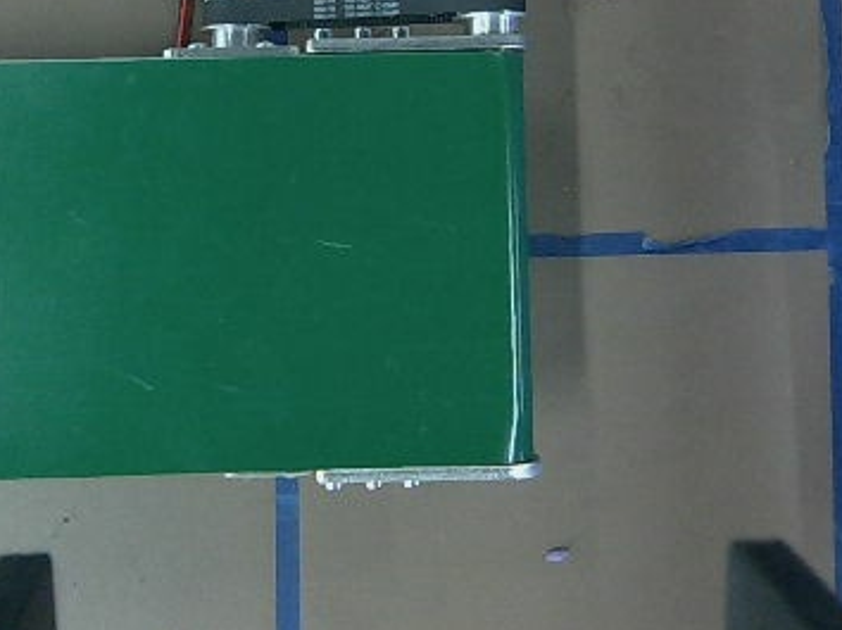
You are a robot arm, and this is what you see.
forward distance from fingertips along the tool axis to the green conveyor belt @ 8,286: 23.8 cm
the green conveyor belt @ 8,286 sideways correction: left: 11.8 cm
